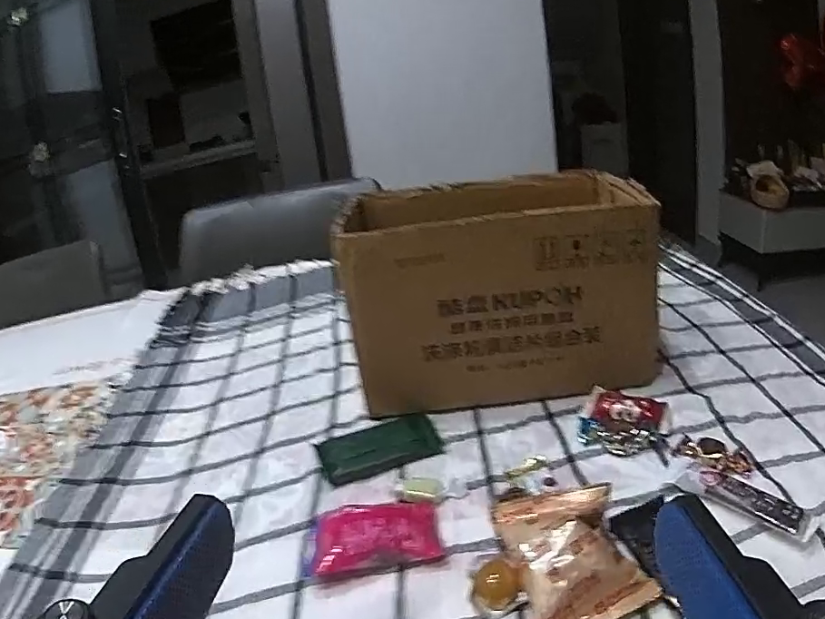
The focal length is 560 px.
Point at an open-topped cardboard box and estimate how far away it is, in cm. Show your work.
Position in the image: (505, 310)
Opposite edges: (347, 308), (657, 274)
Apparent size = √((657 - 347)² + (308 - 274)²) = 312 px
Physical size ≈ 22.7 cm
Depth = focal length · physical size / apparent size = 560 · 22.7 / 312 = 40.7 cm
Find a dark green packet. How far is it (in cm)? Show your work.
Position in the image: (378, 447)
Opposite edges: (321, 468), (436, 428)
Apparent size = √((436 - 321)² + (468 - 428)²) = 122 px
Physical size ≈ 9.0 cm
Depth = focal length · physical size / apparent size = 560 · 9.0 / 122 = 41.3 cm
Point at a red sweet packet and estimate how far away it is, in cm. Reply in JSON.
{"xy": [623, 410], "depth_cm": 38.6}
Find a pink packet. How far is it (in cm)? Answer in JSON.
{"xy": [376, 537], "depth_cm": 29.6}
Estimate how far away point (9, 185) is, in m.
1.47
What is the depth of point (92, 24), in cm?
127.7
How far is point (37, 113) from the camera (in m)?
1.39
